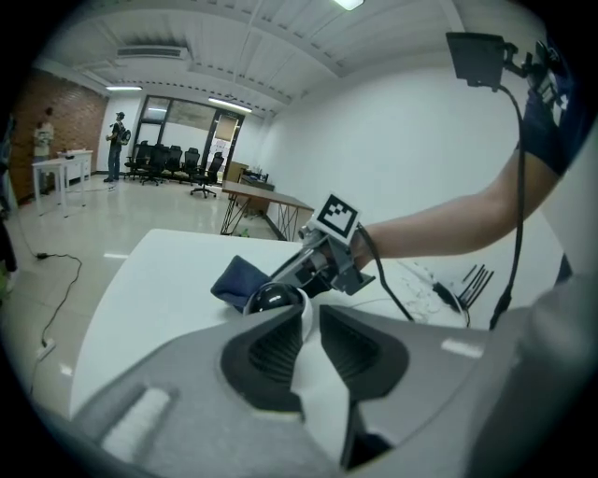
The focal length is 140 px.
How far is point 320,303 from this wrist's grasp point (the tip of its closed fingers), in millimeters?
175

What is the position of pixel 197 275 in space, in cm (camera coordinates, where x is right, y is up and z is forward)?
(-20.0, -7.4, 22.0)

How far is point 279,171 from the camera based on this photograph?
2.49m

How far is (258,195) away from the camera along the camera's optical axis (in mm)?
1287

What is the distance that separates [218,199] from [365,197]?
3.26 meters

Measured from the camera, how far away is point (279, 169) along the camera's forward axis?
2521 millimetres

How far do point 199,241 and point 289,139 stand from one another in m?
2.78

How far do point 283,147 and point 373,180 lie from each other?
7.348 feet

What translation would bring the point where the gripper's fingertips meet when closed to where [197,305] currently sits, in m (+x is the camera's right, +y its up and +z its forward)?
(-0.170, -0.052, 0.059)

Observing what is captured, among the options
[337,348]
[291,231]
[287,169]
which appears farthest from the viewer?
[287,169]

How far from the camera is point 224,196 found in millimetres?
3309

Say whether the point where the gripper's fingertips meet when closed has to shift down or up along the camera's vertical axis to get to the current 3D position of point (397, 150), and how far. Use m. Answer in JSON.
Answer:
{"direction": "up", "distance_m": 0.705}

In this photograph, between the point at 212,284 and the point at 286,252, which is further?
the point at 286,252

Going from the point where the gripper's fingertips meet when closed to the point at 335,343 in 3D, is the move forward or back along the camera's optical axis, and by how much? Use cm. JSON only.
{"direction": "back", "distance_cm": 2.9}

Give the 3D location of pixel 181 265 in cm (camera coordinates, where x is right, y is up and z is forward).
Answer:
(-24.2, -5.8, 22.2)

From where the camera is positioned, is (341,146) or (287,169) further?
(287,169)

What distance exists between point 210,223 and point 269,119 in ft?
12.46

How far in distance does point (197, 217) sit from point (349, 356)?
259.6cm

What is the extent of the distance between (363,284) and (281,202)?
4.260 feet

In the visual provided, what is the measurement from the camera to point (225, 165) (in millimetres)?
3899

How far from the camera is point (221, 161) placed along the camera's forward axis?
282.0 centimetres

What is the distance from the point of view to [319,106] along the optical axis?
5.632 feet

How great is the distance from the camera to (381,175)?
97.3 cm

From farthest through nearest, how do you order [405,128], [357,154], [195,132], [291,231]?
1. [195,132]
2. [291,231]
3. [357,154]
4. [405,128]

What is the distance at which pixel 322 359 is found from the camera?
0.518 ft

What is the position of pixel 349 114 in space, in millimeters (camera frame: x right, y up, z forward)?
(500, 1365, 1243)

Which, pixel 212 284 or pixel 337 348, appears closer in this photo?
pixel 337 348
